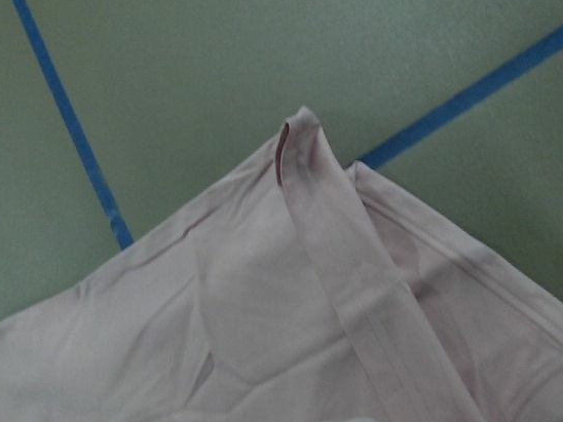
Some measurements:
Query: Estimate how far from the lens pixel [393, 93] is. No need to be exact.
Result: 0.25 meters
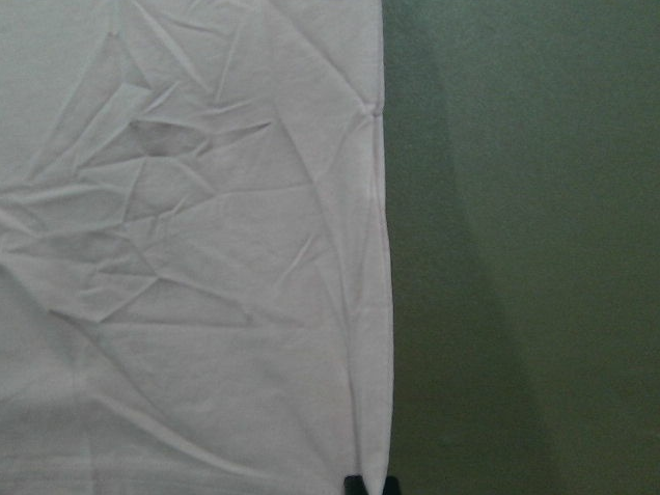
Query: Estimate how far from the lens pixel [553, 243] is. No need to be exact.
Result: 0.18 meters
